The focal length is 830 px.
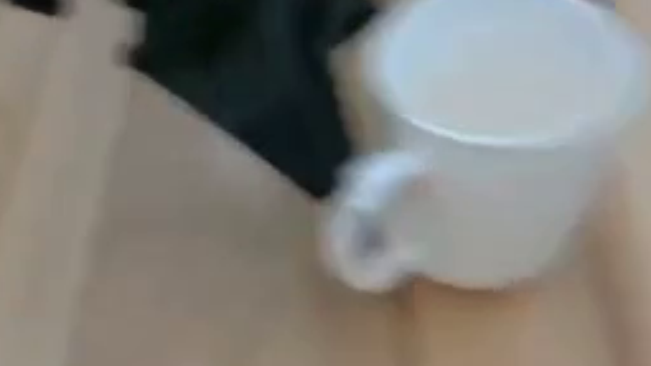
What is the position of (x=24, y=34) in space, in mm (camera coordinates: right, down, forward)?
(-171, -84, 465)

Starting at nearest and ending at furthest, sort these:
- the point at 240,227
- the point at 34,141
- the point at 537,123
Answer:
the point at 537,123, the point at 240,227, the point at 34,141

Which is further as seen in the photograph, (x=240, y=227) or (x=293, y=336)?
(x=240, y=227)

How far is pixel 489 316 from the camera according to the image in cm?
33.0

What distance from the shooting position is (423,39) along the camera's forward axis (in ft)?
1.036

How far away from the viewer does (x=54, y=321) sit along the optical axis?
33.1cm

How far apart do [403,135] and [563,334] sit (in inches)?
4.25

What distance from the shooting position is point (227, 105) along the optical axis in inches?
10.53

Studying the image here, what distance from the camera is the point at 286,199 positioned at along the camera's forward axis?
37.4 centimetres

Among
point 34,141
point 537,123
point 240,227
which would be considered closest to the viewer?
point 537,123

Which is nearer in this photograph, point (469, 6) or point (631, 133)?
point (469, 6)

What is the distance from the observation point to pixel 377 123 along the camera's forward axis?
290 millimetres

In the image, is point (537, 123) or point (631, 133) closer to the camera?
point (537, 123)

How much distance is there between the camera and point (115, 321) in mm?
331

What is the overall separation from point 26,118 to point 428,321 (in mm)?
231

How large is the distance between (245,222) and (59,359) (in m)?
0.101

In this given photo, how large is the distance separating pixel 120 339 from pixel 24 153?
127 mm

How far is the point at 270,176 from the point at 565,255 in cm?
13.3

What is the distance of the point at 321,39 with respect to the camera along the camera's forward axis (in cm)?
28.8

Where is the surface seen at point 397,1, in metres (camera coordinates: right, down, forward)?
(0.038, -0.097, 0.471)

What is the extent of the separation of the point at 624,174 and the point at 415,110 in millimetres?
125

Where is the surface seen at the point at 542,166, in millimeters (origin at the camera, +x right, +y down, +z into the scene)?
(70, -4, 279)

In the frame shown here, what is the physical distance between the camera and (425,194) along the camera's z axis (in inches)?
11.54
